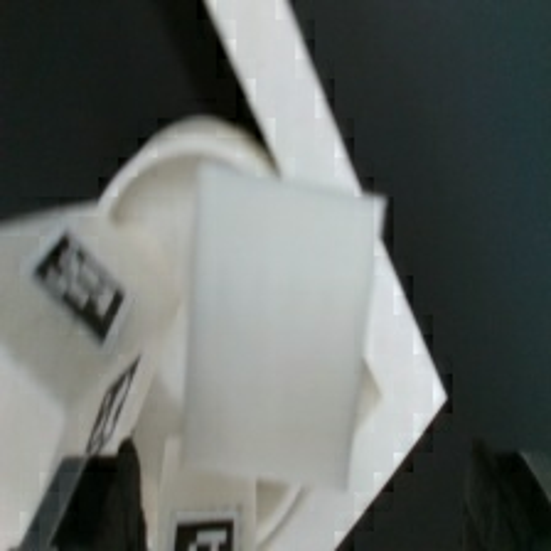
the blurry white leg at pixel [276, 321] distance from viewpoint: 3.1 inches
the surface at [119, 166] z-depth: 6.5 inches
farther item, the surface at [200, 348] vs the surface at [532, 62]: the surface at [532, 62]
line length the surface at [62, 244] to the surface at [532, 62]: 7.4 inches
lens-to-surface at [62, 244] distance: 4.6 inches
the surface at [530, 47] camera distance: 6.6 inches
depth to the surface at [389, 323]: 6.0 inches
